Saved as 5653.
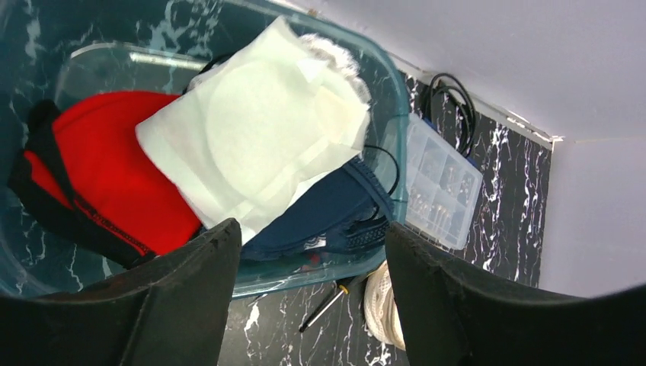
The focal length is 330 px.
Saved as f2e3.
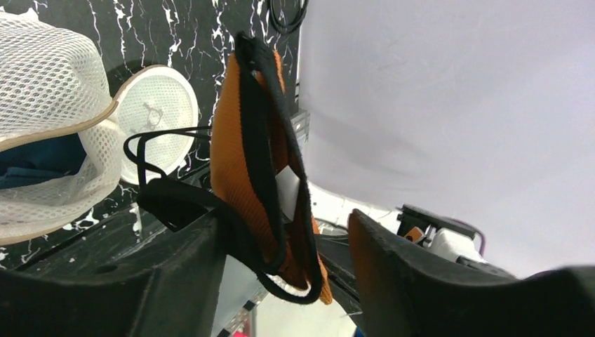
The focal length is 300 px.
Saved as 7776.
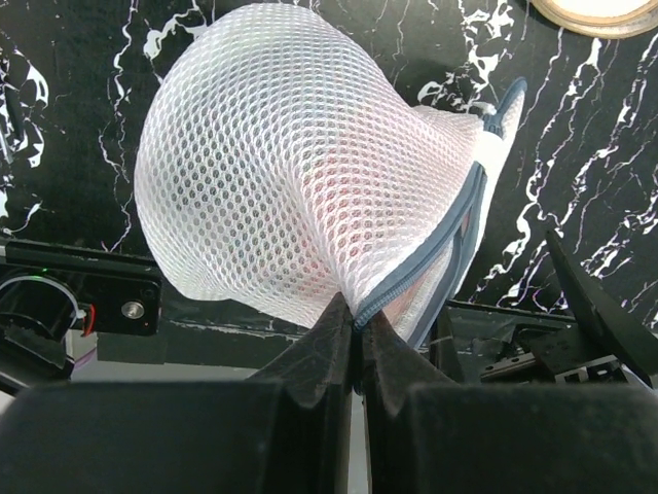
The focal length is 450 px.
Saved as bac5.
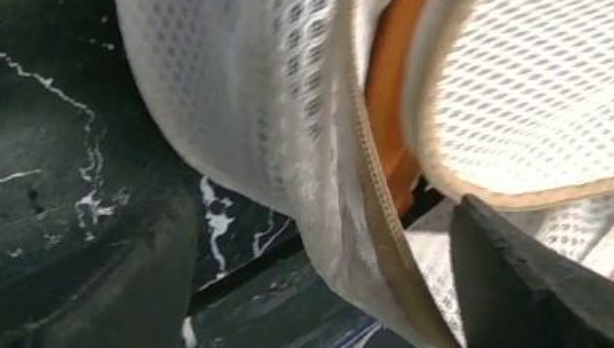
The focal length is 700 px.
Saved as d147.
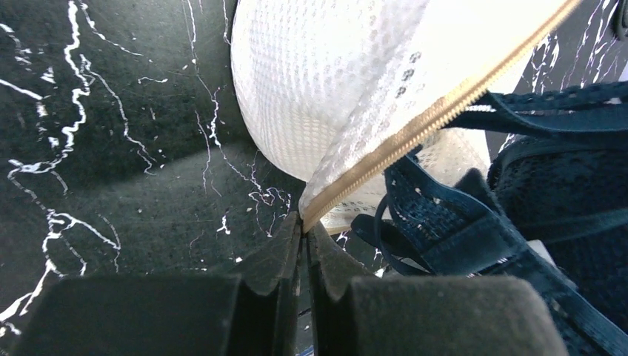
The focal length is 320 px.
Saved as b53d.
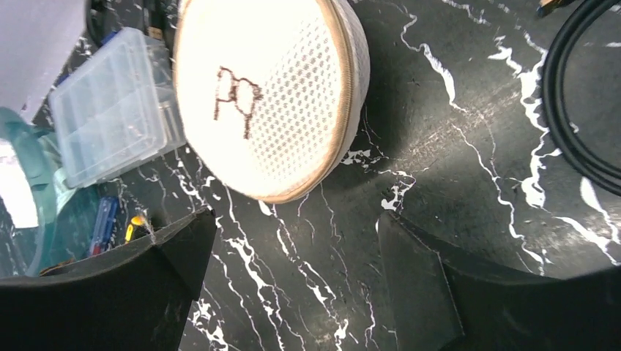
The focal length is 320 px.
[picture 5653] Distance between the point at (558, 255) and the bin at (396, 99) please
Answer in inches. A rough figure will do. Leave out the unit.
28
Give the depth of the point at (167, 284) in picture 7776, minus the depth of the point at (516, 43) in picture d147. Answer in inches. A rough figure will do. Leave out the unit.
15
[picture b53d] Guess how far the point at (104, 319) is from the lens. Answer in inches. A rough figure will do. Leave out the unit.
3
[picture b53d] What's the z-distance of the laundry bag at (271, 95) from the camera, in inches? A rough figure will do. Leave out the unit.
7
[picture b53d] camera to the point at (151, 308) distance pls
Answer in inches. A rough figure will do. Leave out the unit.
3
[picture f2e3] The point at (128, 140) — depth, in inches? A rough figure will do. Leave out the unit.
15
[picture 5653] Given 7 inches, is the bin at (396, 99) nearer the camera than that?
no
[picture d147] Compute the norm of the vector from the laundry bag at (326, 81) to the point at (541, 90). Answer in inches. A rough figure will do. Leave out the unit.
14
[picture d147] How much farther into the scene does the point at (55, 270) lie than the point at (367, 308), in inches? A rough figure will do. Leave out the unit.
5
